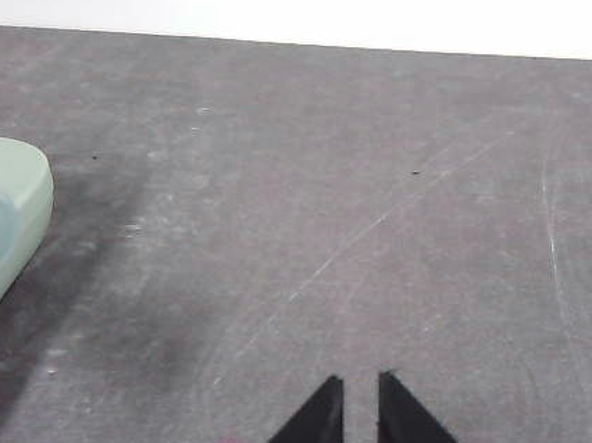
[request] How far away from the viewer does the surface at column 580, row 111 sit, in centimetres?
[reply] 56.4 centimetres
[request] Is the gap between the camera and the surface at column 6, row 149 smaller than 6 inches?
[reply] no
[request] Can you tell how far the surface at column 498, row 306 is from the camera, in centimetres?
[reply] 32.4 centimetres
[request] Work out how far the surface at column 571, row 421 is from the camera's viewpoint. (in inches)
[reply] 10.2 inches
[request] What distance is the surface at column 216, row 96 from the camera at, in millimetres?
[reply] 559 millimetres
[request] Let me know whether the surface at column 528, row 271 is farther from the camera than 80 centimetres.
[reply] no
